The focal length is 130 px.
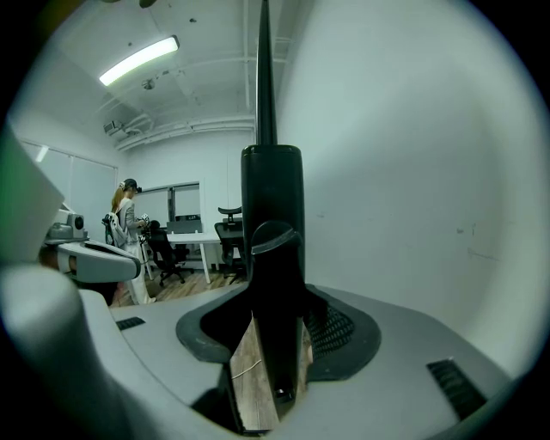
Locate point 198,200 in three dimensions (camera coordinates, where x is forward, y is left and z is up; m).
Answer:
(2.460, 1.645, 0.404)

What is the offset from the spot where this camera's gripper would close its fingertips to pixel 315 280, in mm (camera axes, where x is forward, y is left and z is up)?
(844, -315, -426)

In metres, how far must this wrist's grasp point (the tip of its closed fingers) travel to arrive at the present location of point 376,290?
0.529

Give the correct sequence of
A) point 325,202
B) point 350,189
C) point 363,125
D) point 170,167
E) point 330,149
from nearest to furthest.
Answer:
point 363,125, point 350,189, point 330,149, point 325,202, point 170,167

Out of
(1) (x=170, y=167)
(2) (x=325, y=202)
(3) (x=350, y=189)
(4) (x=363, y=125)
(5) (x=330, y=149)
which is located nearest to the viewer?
(4) (x=363, y=125)

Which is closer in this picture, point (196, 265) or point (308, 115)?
point (308, 115)

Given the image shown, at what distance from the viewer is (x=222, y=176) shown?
94.51 inches

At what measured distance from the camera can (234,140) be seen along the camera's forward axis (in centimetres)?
236.9

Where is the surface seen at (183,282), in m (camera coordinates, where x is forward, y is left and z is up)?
(1.810, 1.590, -1.063)

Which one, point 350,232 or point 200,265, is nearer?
point 350,232

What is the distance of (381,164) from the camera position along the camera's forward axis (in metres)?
0.359

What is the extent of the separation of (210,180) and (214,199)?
1.307 ft

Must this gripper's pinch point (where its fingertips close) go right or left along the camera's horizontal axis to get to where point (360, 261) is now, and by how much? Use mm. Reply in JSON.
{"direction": "right", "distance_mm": 370}

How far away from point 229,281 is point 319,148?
2176 mm

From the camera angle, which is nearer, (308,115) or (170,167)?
(308,115)

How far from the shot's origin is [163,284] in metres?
1.681

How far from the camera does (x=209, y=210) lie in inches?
94.76

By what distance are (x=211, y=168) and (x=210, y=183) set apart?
0.321 m

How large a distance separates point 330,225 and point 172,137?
11.707ft

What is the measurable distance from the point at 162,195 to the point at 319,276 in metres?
3.380

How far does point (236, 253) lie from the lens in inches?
70.51

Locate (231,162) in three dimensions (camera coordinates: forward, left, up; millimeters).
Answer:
(2404, 906, 1146)

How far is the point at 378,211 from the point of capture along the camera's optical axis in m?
0.397

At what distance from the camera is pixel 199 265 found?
8.043 ft

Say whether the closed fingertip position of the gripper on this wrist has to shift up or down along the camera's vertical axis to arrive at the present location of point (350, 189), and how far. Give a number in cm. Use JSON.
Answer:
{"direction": "up", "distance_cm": 19.4}

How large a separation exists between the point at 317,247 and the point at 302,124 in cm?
107.0

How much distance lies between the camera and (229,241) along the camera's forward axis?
1.742 metres
